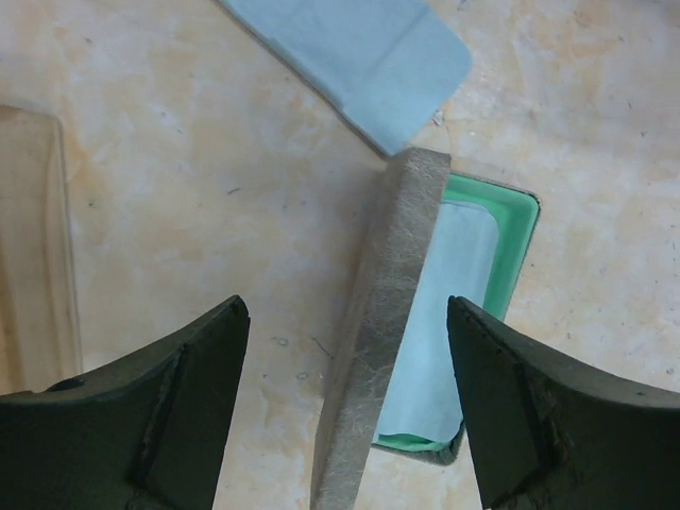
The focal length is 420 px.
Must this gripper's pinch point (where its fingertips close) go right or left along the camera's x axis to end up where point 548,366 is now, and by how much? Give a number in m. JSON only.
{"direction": "right", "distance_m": 0.041}

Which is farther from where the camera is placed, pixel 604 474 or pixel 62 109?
pixel 62 109

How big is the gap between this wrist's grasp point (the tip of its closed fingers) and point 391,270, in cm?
2.1

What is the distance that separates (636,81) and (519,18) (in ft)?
0.23

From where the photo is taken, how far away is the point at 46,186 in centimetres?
21.9

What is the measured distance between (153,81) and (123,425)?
0.687 ft

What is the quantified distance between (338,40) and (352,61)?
0.041 ft

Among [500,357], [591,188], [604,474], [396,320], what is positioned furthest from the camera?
[591,188]

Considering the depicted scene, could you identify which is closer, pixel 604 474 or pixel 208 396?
pixel 604 474

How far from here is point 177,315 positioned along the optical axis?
245 millimetres

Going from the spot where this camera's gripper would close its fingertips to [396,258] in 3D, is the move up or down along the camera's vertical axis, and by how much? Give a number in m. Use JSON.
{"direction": "up", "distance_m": 0.018}

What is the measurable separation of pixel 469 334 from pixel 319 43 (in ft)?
0.56

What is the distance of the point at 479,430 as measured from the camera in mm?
114

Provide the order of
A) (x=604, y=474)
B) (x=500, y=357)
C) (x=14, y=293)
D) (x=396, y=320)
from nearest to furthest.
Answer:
(x=604, y=474)
(x=500, y=357)
(x=396, y=320)
(x=14, y=293)

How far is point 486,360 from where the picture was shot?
108mm

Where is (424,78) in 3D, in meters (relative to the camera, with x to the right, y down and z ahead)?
(0.042, -0.094, 0.218)

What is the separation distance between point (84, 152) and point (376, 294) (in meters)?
0.19

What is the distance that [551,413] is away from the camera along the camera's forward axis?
0.240ft

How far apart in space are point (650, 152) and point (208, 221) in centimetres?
24.6

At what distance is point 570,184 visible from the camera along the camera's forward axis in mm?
226

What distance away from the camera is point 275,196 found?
23.2 centimetres

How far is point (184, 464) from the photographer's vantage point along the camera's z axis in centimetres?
9.3

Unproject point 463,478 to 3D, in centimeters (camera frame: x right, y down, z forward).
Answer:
(7.4, 13.9, 25.7)

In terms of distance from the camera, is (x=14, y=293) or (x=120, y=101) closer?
(x=14, y=293)

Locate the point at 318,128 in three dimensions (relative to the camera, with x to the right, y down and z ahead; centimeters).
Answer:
(-1.5, -6.9, 22.5)

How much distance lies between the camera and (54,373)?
230 mm

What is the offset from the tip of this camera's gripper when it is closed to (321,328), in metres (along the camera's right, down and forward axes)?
(-0.015, 0.024, 0.095)
